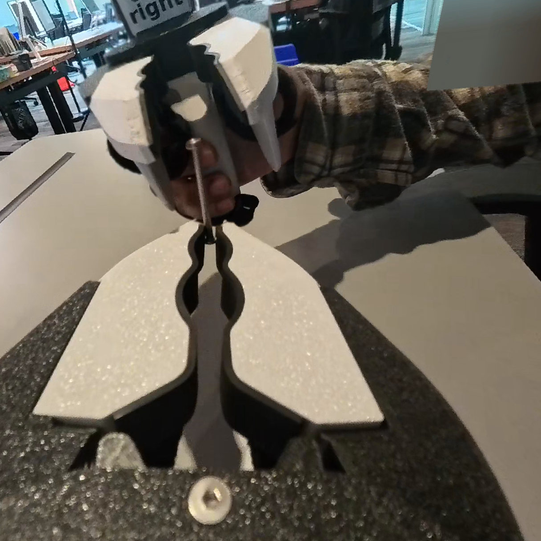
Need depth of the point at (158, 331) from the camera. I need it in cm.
7.8
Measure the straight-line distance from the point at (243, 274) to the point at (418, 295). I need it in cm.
22.8
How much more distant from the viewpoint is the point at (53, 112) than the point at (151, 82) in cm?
271.8
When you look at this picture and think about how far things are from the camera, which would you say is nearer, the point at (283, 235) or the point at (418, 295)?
point at (418, 295)
